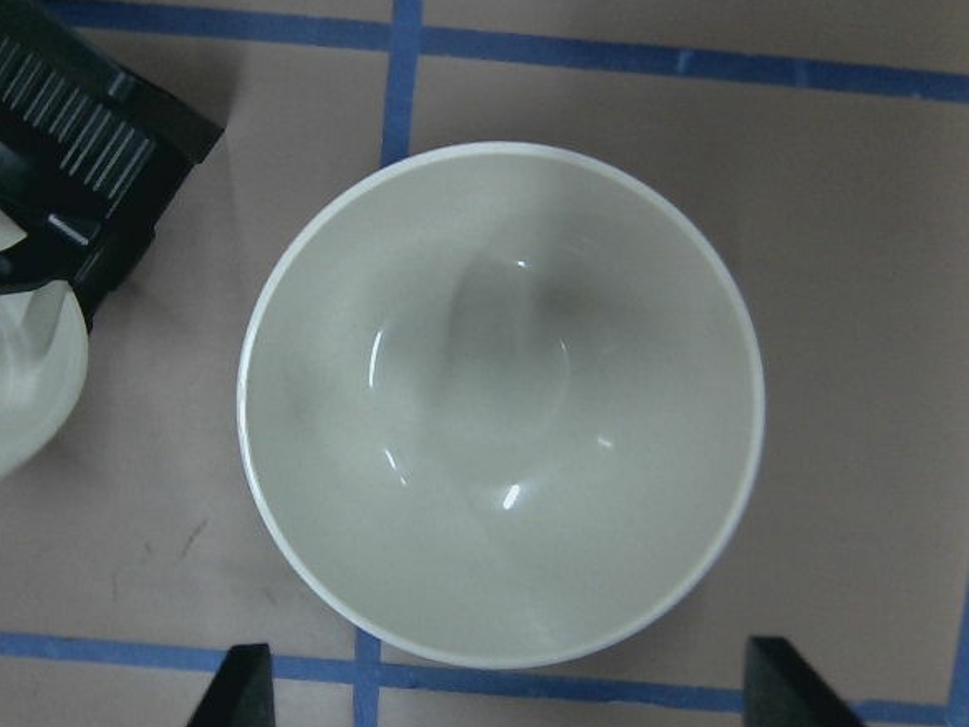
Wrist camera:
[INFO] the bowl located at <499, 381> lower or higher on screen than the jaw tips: Higher.
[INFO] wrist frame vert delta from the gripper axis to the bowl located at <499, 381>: 0.042 m up.
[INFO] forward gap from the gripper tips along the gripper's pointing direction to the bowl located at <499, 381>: 0.136 m.
